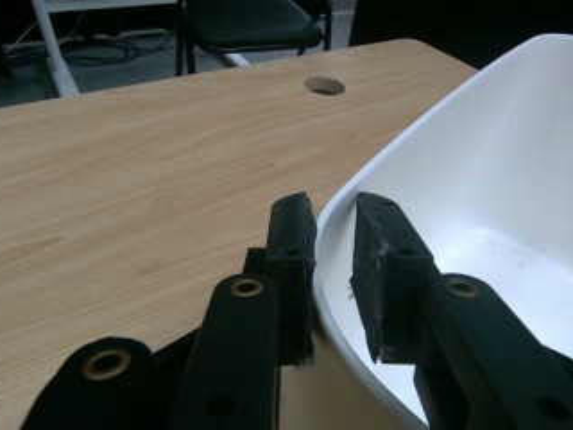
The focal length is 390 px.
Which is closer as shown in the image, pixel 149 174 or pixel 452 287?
pixel 452 287

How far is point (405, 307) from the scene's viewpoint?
77 millimetres

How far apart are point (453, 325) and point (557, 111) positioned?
23.0cm

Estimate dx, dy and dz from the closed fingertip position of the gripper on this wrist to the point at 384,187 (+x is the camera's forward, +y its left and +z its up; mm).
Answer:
(46, -27, 18)

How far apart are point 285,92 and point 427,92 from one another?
0.597ft

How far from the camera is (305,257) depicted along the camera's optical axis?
0.256 ft

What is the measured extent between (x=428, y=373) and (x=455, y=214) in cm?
20.1

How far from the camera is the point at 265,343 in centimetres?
5.7

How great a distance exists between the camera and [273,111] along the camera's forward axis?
413 millimetres

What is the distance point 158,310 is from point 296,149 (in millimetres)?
199

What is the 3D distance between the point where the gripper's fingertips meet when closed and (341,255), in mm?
24

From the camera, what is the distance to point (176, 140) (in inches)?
14.18

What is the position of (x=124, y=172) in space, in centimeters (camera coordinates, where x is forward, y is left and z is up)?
(32.1, 13.3, 3.5)

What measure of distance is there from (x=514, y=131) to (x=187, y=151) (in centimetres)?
25.7

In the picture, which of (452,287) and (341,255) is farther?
(341,255)

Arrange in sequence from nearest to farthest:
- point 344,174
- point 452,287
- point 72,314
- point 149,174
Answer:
point 452,287, point 72,314, point 149,174, point 344,174

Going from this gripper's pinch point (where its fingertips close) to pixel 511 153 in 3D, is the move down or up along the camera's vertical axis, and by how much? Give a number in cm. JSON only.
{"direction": "up", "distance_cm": 4.6}

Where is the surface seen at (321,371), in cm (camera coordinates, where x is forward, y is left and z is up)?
(8.1, -0.7, -3.3)

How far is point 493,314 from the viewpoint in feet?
0.204

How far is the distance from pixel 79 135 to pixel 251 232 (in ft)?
0.637

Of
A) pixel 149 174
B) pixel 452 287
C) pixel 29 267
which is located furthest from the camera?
pixel 149 174

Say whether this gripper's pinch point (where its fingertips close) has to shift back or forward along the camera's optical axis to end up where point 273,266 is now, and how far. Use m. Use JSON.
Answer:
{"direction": "back", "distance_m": 0.036}

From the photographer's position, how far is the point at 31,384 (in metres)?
0.198

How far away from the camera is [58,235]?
10.55 inches

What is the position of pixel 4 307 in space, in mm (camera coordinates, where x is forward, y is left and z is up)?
(227, 164, -54)

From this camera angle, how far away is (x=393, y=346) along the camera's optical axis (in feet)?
0.262
